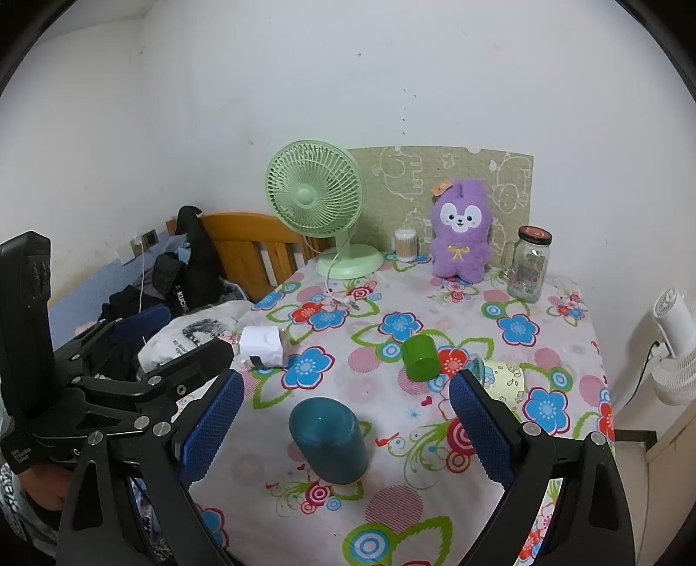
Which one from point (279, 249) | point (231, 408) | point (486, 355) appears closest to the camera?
point (231, 408)

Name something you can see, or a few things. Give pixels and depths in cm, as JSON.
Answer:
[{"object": "white-labelled bottle", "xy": [261, 346], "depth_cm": 38.1}]

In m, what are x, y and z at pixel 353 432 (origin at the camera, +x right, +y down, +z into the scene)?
(0.005, 0.111, 0.200)

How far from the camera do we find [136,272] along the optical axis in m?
1.042

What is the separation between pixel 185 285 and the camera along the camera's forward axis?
0.910 m

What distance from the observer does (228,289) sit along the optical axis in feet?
3.562

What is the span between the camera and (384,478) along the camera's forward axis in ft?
0.806

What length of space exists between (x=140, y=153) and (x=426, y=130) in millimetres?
1511

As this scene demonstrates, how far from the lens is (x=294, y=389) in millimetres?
375

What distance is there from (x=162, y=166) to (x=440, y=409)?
58.57 inches

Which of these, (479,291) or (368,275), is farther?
(368,275)

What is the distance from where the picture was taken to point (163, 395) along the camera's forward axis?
90 mm

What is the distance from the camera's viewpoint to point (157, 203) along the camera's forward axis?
1122mm

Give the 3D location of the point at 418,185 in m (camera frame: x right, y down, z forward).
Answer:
(0.173, -0.270, 0.589)

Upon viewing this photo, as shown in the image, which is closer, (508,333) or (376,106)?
(508,333)

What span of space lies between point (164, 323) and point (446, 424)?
32.6 cm

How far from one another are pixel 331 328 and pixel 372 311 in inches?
3.39

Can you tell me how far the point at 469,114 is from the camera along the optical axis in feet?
1.421
